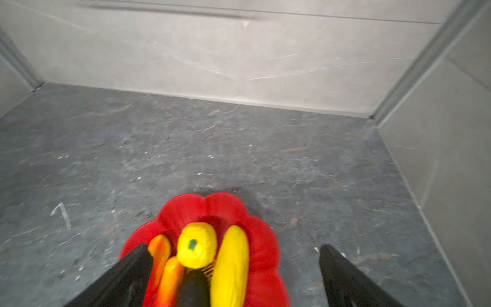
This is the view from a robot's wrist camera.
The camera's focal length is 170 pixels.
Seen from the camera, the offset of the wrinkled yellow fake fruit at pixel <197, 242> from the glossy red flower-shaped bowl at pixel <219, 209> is 0.03 m left, 0.03 m down and 0.06 m back.
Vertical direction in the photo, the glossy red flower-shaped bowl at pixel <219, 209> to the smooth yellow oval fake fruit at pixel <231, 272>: down.
